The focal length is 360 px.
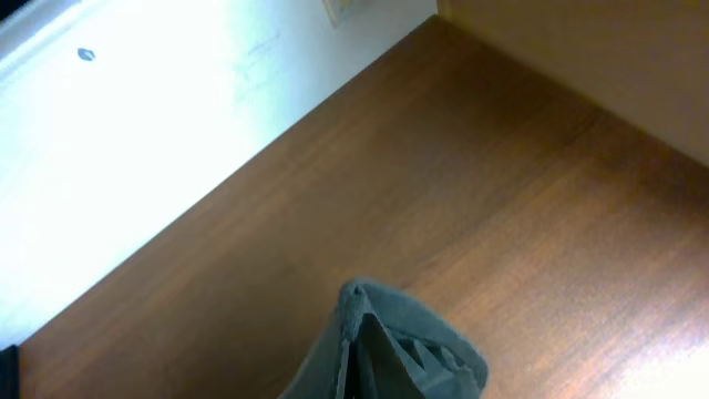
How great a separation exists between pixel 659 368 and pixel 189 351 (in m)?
0.670

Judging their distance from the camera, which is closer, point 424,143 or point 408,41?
point 424,143

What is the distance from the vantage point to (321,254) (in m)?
0.616

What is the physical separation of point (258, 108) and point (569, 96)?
55.7 centimetres

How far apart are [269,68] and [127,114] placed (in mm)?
244

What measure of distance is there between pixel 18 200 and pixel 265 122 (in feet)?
1.354

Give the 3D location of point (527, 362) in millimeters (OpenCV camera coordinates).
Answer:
(229, 214, 463)

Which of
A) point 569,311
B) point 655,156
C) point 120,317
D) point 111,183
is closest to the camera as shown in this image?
point 569,311

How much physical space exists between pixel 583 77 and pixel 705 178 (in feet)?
0.734

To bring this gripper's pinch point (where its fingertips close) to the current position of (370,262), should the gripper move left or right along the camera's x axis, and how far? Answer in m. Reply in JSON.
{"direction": "right", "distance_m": 0.031}

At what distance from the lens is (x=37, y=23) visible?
1.430 feet

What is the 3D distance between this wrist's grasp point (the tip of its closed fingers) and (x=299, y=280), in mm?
529

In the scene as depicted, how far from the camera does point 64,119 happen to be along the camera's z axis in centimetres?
51.1

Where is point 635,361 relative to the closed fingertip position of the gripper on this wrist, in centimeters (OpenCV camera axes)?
(34.5, 16.4, 33.7)

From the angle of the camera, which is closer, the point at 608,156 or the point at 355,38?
the point at 608,156

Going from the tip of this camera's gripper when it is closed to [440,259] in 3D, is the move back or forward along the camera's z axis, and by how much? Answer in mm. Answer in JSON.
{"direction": "forward", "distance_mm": 459}

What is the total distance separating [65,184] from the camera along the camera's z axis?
57.4cm

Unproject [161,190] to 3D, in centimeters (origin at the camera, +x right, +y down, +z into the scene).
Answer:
(-36.3, -1.6, 68.4)

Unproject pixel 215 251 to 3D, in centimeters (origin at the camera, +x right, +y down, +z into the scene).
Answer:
(-25.9, 10.0, 68.3)

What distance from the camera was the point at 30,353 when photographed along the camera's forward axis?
2.329ft

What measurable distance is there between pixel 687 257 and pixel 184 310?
0.772 meters

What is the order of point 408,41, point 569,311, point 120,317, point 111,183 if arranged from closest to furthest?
point 569,311, point 111,183, point 120,317, point 408,41

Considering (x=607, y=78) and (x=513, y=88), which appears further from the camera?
(x=513, y=88)

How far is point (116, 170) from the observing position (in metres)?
0.607

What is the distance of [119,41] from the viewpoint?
0.487 meters

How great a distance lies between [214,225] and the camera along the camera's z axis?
0.711 m

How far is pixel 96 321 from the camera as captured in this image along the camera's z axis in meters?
0.694
